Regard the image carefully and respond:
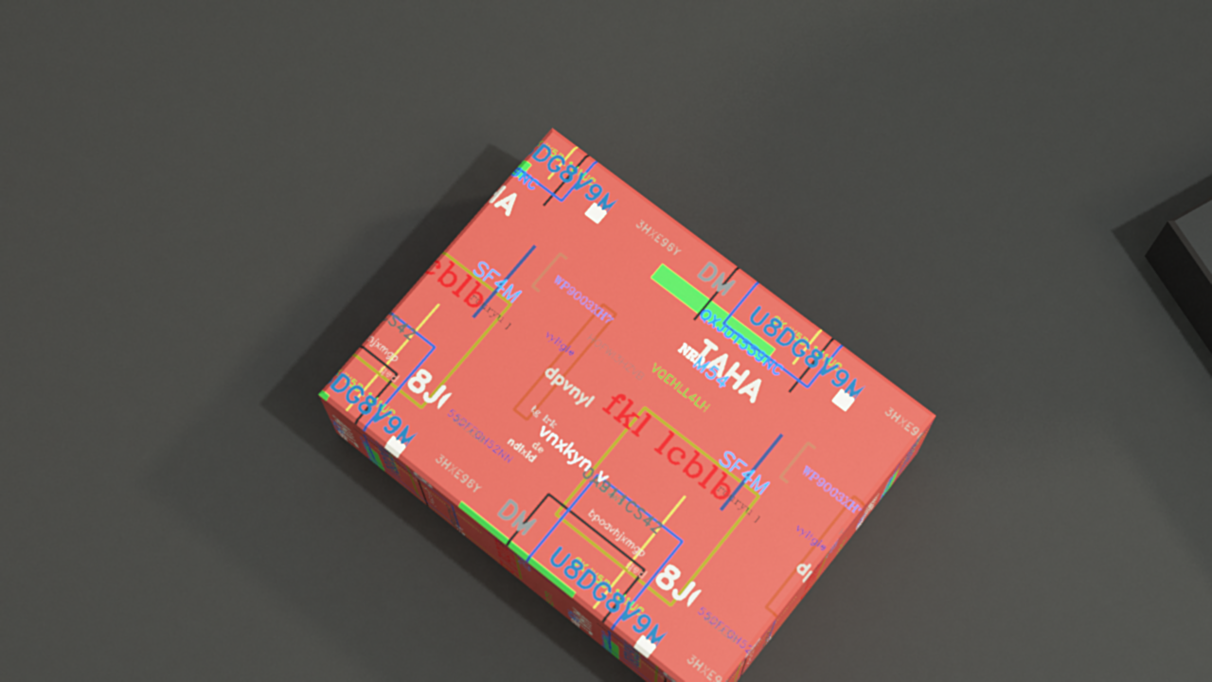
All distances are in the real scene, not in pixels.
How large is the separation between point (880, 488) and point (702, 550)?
0.035 metres

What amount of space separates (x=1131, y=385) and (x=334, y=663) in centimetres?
15.9

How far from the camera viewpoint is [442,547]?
418 millimetres

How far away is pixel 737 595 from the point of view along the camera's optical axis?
0.387 metres

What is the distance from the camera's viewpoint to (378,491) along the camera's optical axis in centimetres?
42.2

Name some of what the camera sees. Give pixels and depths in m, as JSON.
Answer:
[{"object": "box", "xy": [626, 420], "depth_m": 0.396}]

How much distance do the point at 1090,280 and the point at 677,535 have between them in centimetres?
10.2

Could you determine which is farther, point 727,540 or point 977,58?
point 977,58

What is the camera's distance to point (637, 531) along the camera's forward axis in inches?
15.37

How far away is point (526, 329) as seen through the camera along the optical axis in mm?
402

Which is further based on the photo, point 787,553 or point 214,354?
point 214,354

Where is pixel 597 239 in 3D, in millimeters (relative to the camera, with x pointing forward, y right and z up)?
(407, -1, 18)

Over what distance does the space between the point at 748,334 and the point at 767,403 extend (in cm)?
1.3

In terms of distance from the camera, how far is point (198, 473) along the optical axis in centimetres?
42.3

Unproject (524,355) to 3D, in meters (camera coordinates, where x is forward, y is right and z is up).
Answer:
(0.400, -0.015, -0.003)

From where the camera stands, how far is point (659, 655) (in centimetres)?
38.4

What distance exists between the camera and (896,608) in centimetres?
41.4
